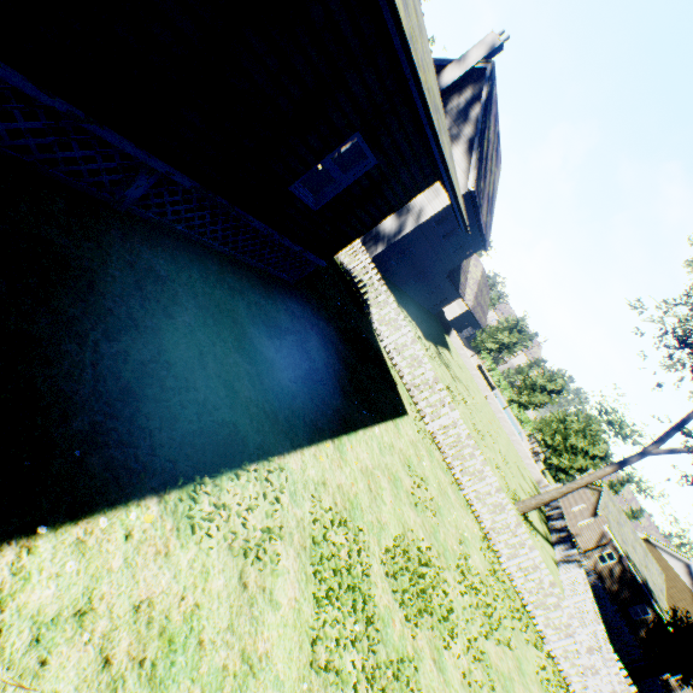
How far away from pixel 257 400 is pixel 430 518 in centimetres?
614

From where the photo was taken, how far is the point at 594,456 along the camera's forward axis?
3723 cm

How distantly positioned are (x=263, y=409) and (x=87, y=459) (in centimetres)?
288

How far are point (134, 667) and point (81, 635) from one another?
1.66ft

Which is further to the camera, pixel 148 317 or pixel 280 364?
pixel 280 364

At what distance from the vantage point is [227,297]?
724 cm

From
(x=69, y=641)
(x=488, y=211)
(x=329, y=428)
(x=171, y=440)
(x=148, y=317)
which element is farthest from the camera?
(x=488, y=211)

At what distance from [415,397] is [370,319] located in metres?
3.48

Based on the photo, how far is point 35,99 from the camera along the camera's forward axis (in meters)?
4.28

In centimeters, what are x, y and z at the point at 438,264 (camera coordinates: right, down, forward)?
(686, -614, 2841)

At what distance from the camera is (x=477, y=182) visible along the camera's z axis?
20960mm

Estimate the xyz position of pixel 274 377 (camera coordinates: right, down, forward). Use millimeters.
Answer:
(-1313, 565, 7122)

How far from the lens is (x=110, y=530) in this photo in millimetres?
3491

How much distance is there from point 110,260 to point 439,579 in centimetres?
863

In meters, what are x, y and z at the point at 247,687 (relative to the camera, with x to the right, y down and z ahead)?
(-0.93, 3.24, 3.78)

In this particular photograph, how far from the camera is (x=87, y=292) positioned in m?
4.63

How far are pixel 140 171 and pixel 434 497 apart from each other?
1022 centimetres

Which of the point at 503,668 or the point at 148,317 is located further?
the point at 503,668

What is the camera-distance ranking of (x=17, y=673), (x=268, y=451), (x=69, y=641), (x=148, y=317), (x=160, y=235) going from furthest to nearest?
(x=160, y=235)
(x=268, y=451)
(x=148, y=317)
(x=69, y=641)
(x=17, y=673)

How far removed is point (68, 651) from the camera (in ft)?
9.36

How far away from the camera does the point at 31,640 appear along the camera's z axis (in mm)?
2730

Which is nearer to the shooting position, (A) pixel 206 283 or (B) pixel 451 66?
(A) pixel 206 283

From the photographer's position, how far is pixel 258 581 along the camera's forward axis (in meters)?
4.51
